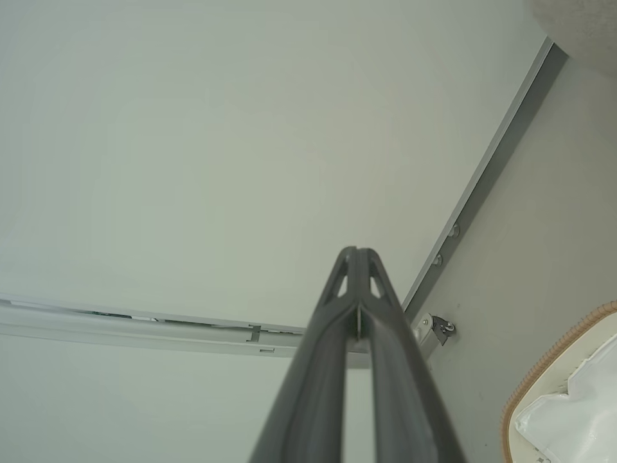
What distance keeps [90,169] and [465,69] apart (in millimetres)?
687

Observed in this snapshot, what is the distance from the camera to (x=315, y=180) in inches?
25.08

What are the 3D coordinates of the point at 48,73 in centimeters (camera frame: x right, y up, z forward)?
(-39.8, 24.2, 51.3)

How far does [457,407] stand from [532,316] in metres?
0.29

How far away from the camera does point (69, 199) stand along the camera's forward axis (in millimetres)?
636

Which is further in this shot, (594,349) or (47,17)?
(47,17)

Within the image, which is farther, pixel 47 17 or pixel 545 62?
pixel 545 62

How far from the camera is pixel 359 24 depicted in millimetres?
485

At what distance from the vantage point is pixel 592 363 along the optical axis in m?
0.31

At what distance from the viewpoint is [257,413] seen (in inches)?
26.53

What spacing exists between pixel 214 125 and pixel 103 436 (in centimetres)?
57.7

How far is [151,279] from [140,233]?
0.13 metres

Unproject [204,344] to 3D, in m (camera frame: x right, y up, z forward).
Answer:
(-0.237, -0.264, 0.762)

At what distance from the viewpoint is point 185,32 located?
0.49 meters

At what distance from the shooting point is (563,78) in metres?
0.51

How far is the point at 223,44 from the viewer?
1.649 ft

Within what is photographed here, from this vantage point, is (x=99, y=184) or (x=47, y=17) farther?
(x=99, y=184)

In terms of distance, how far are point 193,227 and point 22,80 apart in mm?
350

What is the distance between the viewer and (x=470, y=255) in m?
0.70

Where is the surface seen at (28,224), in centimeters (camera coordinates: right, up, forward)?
(-54.3, 1.4, 66.1)

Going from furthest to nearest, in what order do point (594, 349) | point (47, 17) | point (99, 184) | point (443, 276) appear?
1. point (443, 276)
2. point (99, 184)
3. point (47, 17)
4. point (594, 349)

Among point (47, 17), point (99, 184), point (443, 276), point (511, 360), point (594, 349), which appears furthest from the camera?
point (443, 276)

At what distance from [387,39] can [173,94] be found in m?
0.36
